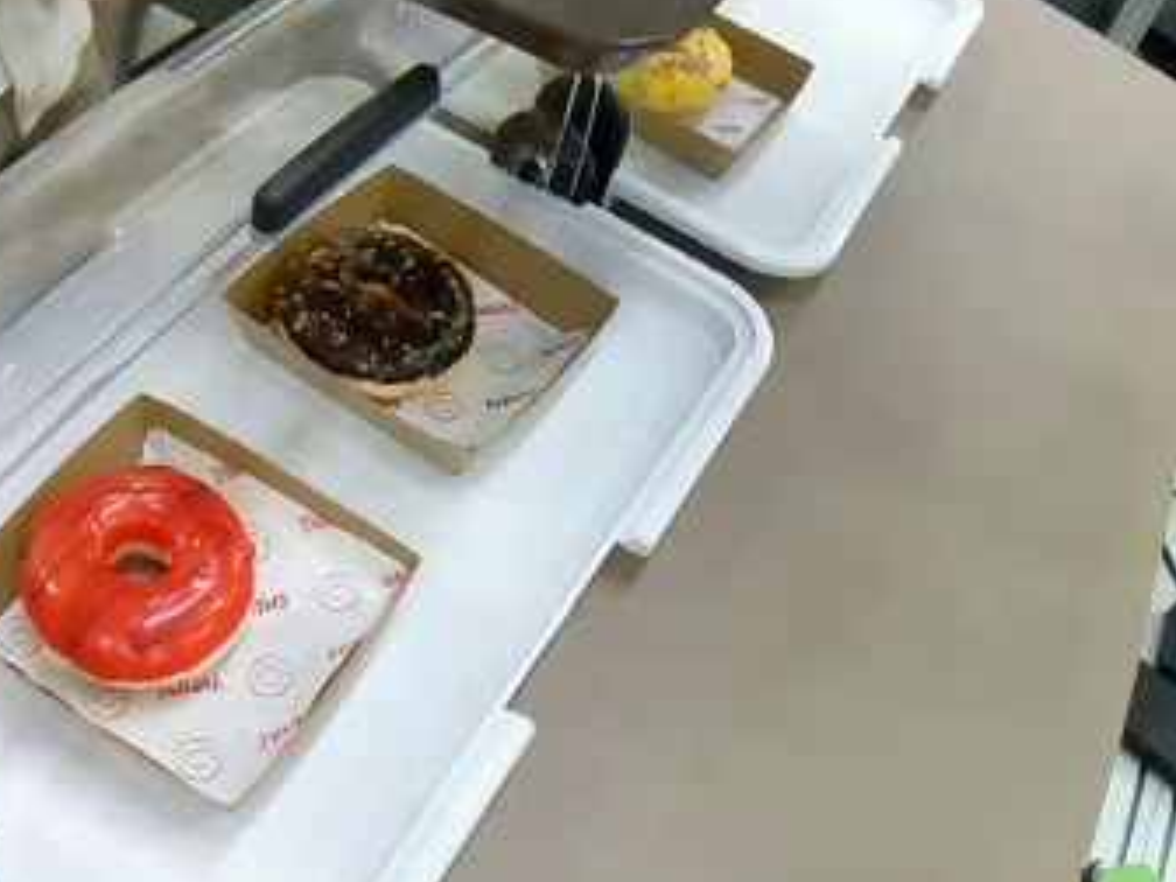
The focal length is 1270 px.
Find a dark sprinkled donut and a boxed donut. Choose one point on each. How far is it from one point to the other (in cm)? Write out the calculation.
Dark sprinkled donut: pixel (376, 302), depth ≈ 56.1 cm
Boxed donut: pixel (530, 313), depth ≈ 61.4 cm
Gap across the image ≈ 6.7 cm
Depth gap = 61.4 - 56.1 = 5.3 cm
Straight-line distance = √(gap across the image² + depth gap²) = √(6.7² + 5.3²) = 8.5 cm
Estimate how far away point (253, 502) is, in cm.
50.4
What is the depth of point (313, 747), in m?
0.464
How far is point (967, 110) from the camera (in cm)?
86.0
